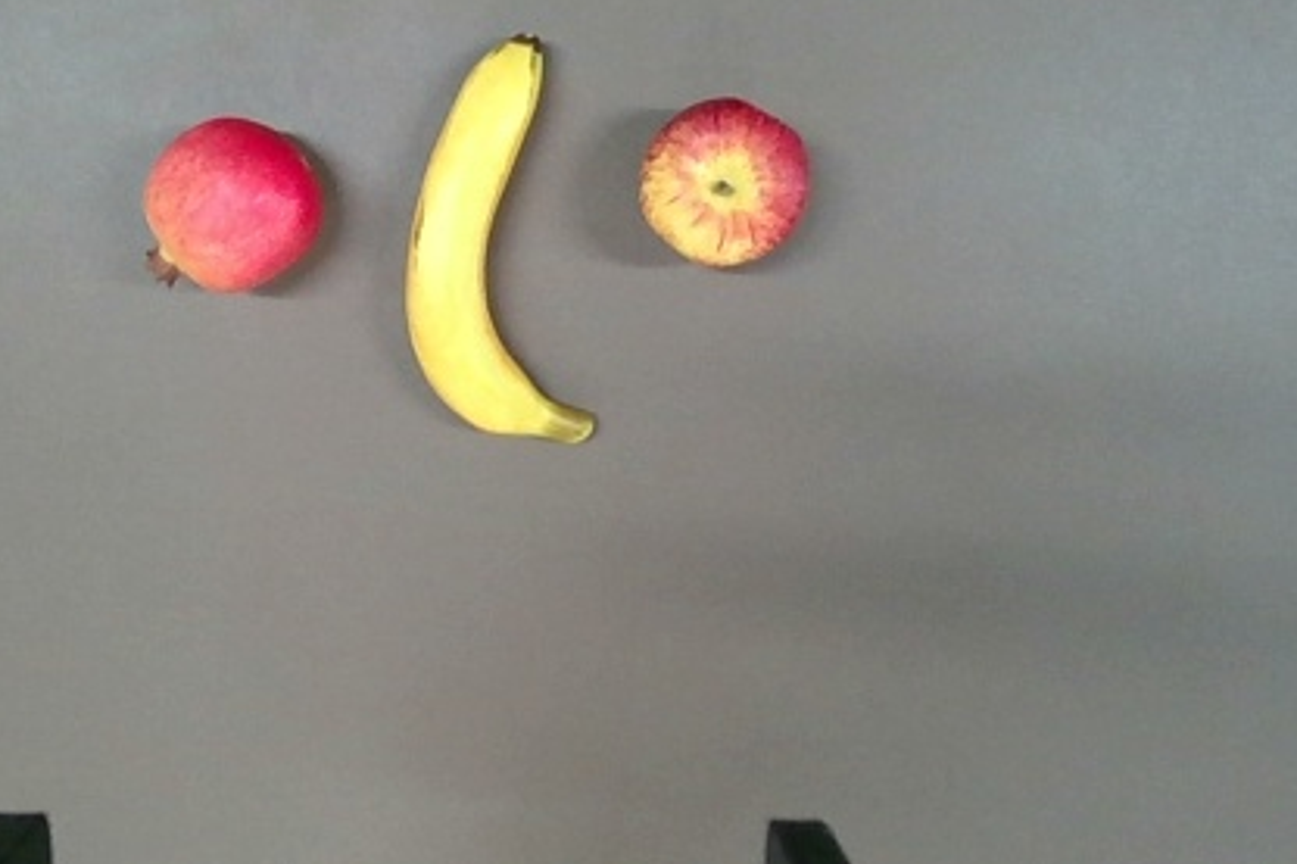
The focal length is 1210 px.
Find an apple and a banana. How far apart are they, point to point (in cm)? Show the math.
Apple: at (728, 176), depth ≈ 51.9 cm
Banana: at (469, 366), depth ≈ 57.0 cm
Difference across the image ≈ 13.7 cm
Depth difference = 57.0 - 51.9 = 5.1 cm
Distance = √(difference across the image² + depth difference²) = √(13.7² + 5.1²) = 14.6 cm
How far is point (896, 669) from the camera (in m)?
0.617
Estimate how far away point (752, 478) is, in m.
0.605
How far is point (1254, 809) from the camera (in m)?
0.618
